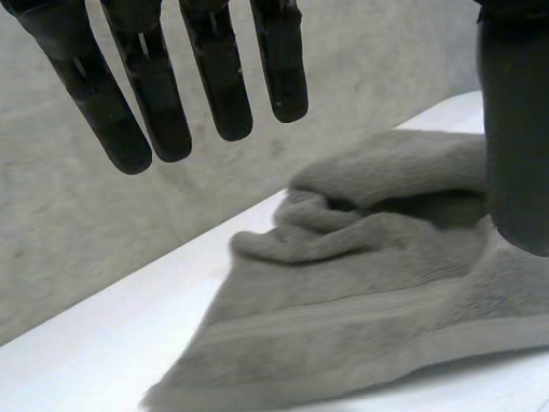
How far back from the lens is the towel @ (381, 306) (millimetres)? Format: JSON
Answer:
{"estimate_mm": 304}
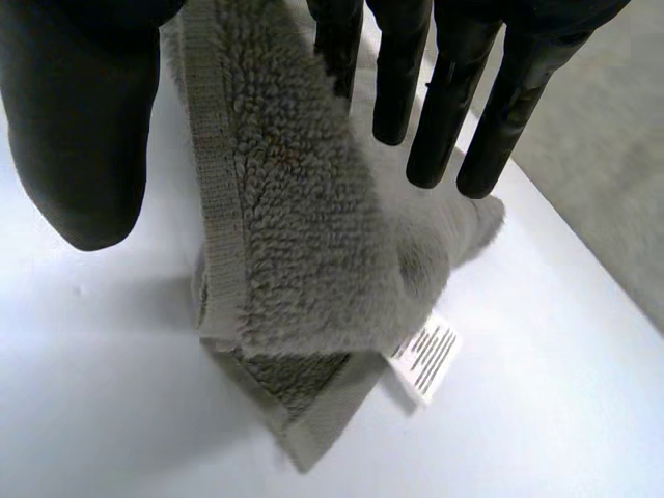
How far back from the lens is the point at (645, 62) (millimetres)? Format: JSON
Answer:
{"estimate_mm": 492}
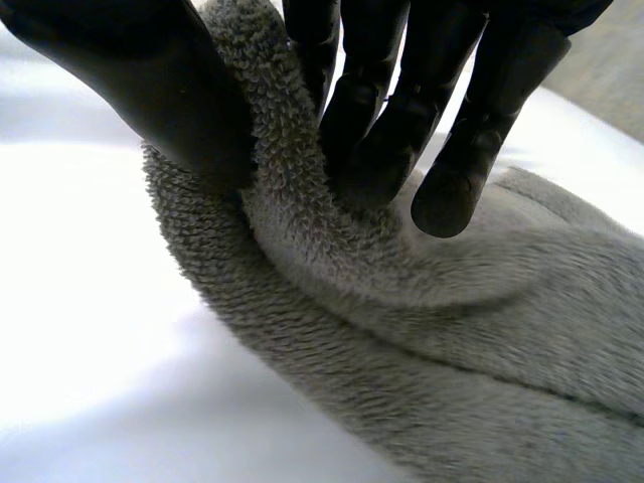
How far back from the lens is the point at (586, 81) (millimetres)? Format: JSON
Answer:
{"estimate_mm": 746}
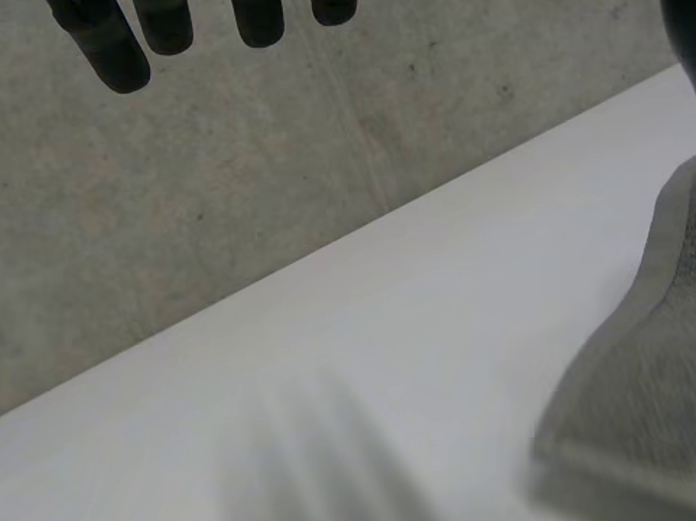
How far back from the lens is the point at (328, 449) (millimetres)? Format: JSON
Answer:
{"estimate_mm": 350}
